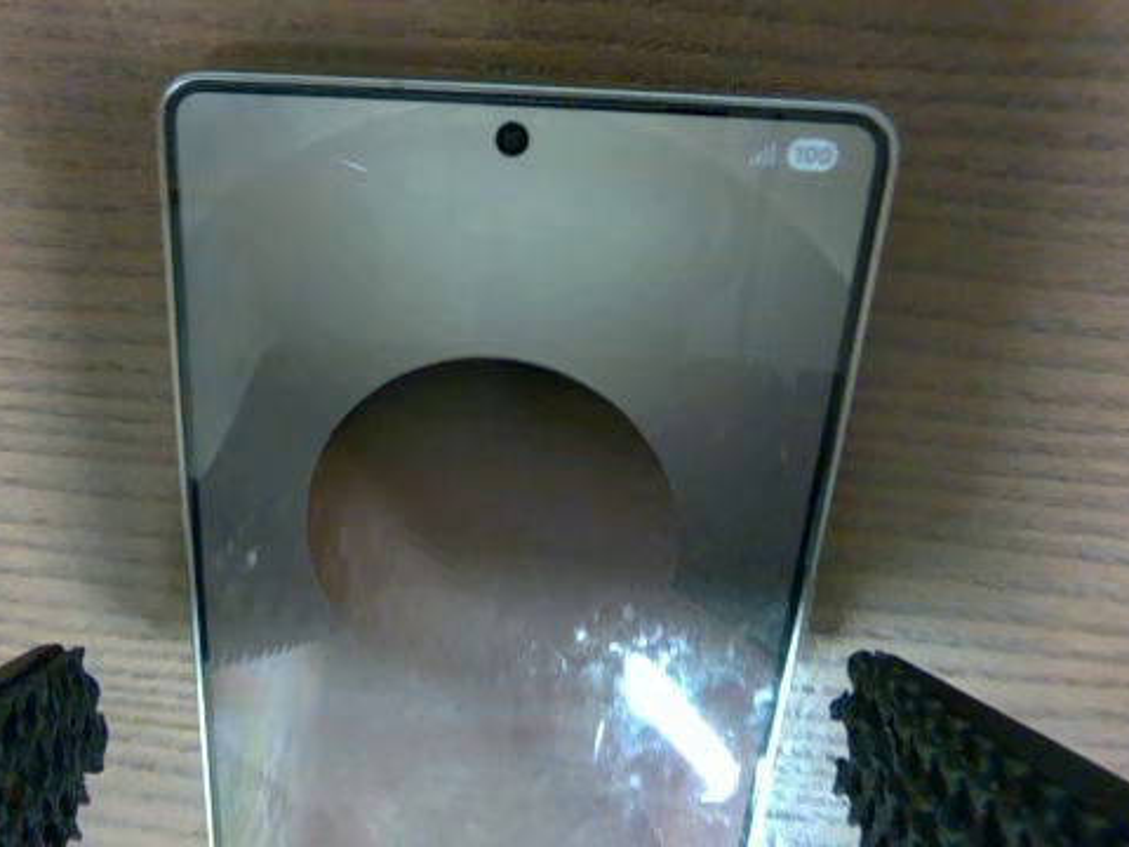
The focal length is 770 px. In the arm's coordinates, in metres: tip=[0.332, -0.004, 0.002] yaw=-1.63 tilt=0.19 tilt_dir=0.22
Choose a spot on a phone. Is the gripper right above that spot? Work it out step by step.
Phone: at (518, 283)
Spot straight below the gripper: (482, 654)
Gap right in the picture ~ 0.004 m
Gap up in the picture ~ 0.050 m
Picture right, in the arm's axes = (cos(yaw), sin(yaw)) = (cos(-1.63), sin(-1.63)) = (-0.059, -0.998)
Picture up, in the arm's axes = (-sin(yaw), cos(yaw)) = (0.998, -0.059)
Move = gap right * picture right + gap up * picture up = 0.004 * (-0.059, -0.998) + 0.050 * (0.998, -0.059) = (0.050, -0.007) m
New position = tip + move = (0.332, -0.004) + (0.050, -0.007) = (0.382, -0.011) m
Length of the move = sqrt(0.050**2 + (-0.007)**2) = 0.050 m
Lined up (within 0.02 m)? 0.050 >= 0.02, so no
